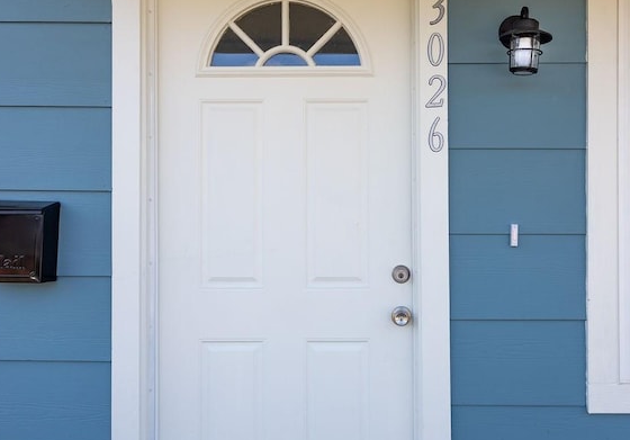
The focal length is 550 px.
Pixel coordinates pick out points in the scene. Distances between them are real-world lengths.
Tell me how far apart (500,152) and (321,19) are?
79 centimetres

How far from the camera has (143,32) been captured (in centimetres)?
188

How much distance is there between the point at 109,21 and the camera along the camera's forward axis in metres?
1.86

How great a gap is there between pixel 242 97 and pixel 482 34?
0.86m

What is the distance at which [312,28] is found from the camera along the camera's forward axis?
6.49 ft

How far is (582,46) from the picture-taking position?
1.91 meters

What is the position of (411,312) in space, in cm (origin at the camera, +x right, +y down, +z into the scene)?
(34, 33, 197)

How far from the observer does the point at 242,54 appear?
1.97 metres

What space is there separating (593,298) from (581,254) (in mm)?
155

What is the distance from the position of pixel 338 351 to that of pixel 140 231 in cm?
82

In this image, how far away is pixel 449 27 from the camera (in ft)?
6.23

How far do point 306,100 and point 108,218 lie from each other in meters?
0.80

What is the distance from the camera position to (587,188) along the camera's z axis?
6.26 ft

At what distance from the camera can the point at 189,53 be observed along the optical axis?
196cm

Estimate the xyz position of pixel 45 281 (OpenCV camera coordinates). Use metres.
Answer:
(-0.91, 0.21, 1.85)

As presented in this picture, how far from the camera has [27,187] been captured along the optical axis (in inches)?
73.6

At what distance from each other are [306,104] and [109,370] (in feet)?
3.79

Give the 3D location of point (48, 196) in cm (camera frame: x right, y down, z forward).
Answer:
(-91, -8, 188)
